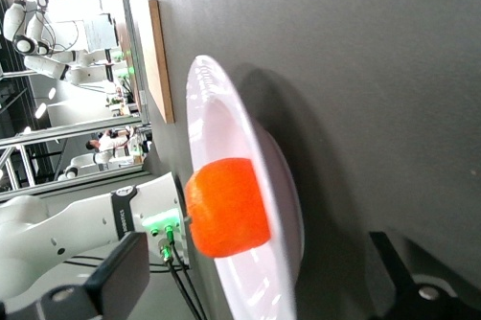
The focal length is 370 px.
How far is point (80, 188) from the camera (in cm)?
137.0
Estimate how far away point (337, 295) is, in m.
0.196
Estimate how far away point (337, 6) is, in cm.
15.3
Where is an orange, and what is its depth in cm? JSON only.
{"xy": [225, 205], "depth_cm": 22.2}
